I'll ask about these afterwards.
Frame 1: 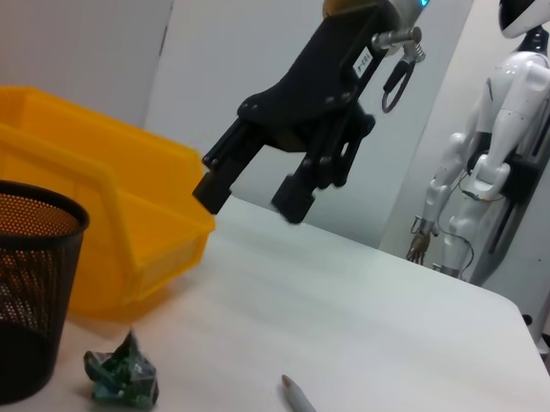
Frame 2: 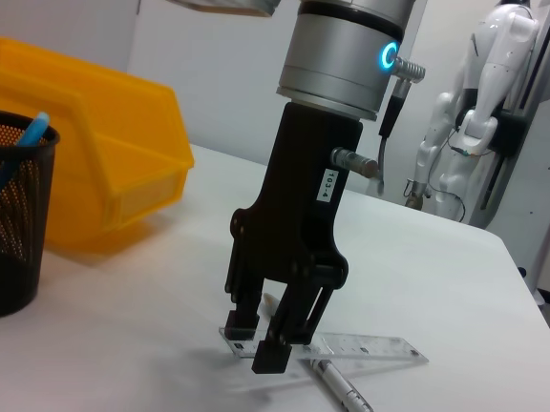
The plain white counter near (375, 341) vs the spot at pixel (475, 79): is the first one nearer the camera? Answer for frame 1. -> yes
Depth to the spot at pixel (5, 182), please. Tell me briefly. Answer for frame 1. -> 35.6 centimeters from the camera.
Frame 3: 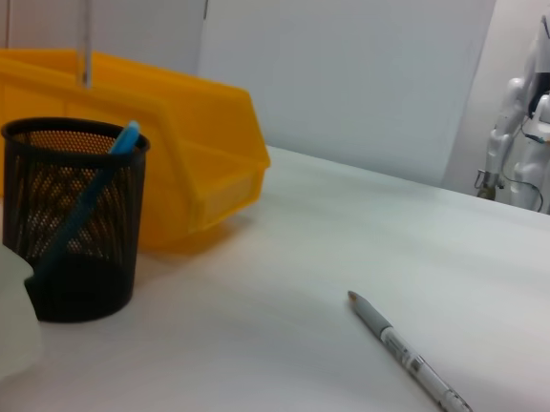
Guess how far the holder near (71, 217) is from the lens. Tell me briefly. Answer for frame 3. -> Around 32.8 centimeters.
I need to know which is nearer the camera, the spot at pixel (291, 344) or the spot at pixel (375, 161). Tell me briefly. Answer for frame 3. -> Looks like the spot at pixel (291, 344).
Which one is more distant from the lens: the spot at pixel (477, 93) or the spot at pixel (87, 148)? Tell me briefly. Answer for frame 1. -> That's the spot at pixel (477, 93).
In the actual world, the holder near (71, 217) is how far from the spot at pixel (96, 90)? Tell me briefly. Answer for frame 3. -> 13.2 centimeters or so.
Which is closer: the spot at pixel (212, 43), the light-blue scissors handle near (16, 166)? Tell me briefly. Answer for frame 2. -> The light-blue scissors handle near (16, 166) is closest.
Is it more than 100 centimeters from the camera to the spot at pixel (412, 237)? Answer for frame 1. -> yes
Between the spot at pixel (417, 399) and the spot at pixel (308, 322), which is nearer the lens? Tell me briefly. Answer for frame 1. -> The spot at pixel (417, 399) is closest.
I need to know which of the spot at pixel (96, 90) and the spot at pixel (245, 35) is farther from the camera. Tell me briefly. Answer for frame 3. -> The spot at pixel (245, 35) lies farther out.
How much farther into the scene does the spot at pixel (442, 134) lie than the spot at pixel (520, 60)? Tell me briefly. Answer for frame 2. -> About 46.5 centimeters further away.
